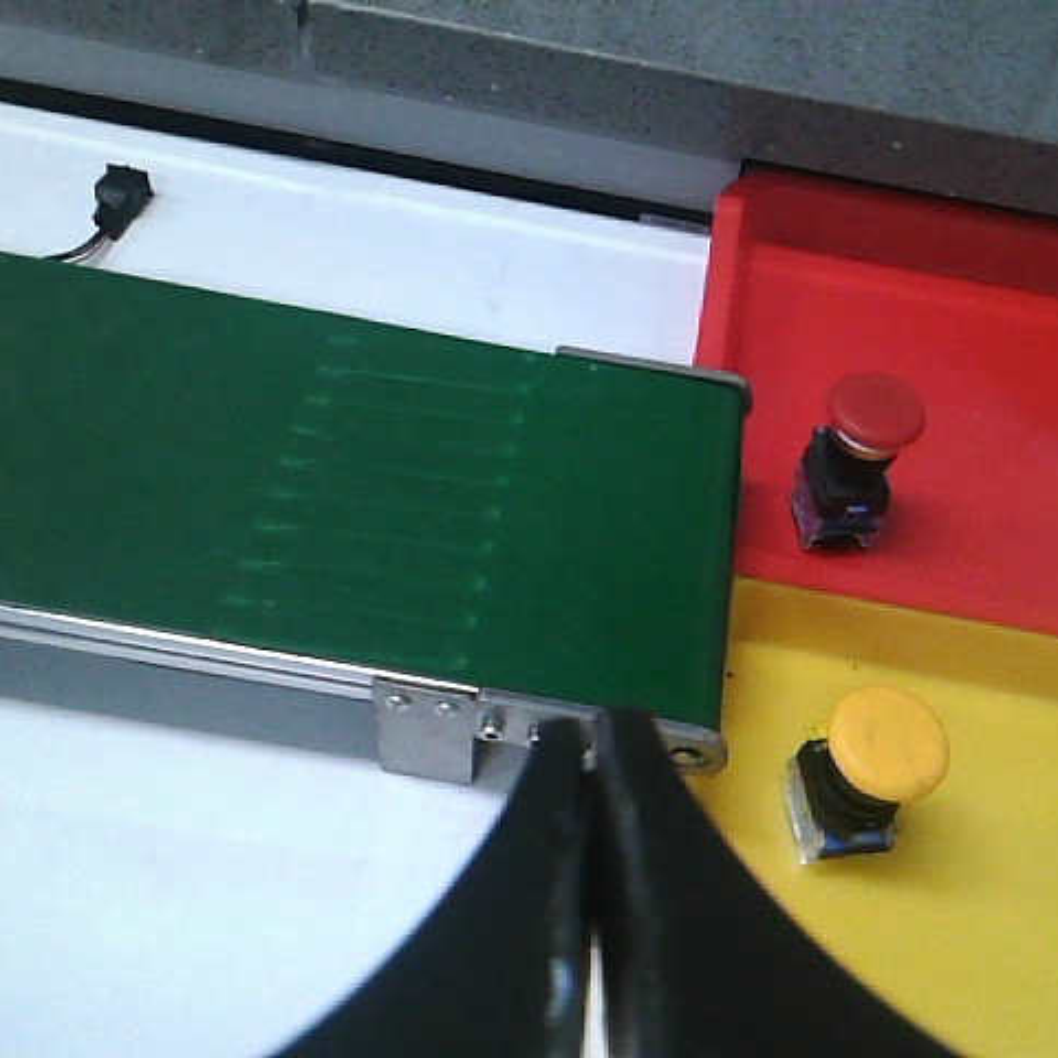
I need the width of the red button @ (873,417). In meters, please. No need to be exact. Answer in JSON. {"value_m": 0.04}
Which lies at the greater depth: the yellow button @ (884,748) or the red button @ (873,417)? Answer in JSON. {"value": "red button"}
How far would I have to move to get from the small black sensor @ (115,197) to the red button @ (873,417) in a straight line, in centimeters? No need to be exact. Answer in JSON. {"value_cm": 38}
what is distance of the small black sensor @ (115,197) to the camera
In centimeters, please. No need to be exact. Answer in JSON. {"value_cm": 54}
